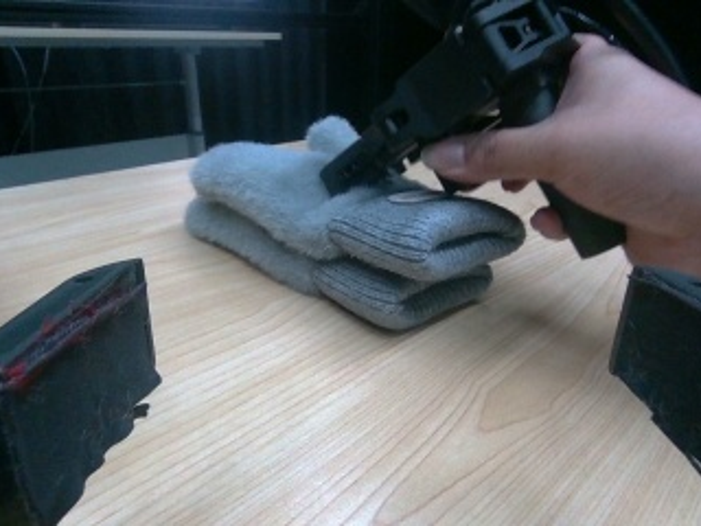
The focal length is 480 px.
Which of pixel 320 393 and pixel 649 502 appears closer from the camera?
pixel 649 502

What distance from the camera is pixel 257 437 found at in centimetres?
17.5

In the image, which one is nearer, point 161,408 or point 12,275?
point 161,408

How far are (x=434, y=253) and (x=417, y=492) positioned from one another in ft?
0.33

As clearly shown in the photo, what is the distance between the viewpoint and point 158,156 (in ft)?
5.35

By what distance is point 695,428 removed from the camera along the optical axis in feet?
0.26

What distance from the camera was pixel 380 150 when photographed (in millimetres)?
228

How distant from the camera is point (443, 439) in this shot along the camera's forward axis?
0.583 ft

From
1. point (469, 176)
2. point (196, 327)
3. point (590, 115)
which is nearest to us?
point (590, 115)

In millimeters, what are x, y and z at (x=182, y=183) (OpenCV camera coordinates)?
(-170, -81, 477)

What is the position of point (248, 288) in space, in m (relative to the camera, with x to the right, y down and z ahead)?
(-0.061, 0.015, 0.280)

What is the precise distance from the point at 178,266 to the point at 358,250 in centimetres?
13.7

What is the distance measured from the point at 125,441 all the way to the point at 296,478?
65 millimetres

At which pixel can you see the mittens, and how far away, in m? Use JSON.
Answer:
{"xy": [355, 224], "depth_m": 0.230}

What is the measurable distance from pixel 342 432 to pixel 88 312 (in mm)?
127

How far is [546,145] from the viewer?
18.5 cm

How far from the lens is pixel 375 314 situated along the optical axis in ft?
0.77

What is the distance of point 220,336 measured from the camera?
234 mm
